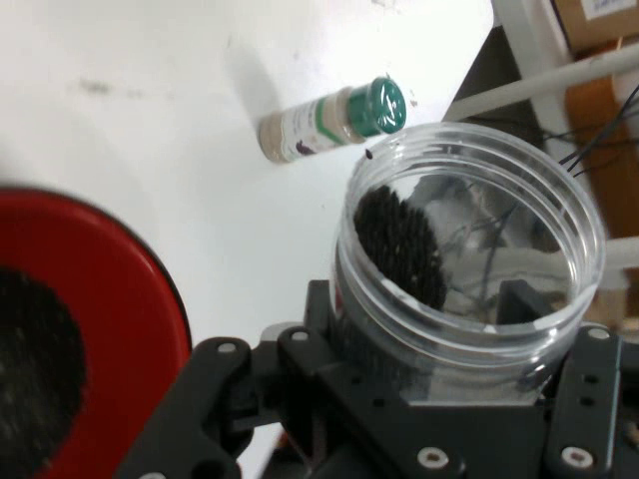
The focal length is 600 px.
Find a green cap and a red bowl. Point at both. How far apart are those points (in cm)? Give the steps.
Green cap: pixel (375, 104), depth ≈ 37.6 cm
Red bowl: pixel (116, 288), depth ≈ 29.2 cm
Offset in the image plane ≈ 17.1 cm
Depth offset = 37.6 - 29.2 = 8.4 cm
Total distance = √(offset in the image plane² + depth offset²) = √(17.1² + 8.4²) = 19.1 cm
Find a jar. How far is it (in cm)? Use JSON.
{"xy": [473, 177], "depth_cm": 18.1}
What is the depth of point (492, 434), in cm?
10.9
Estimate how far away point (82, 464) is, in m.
0.284
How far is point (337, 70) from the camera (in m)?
0.518
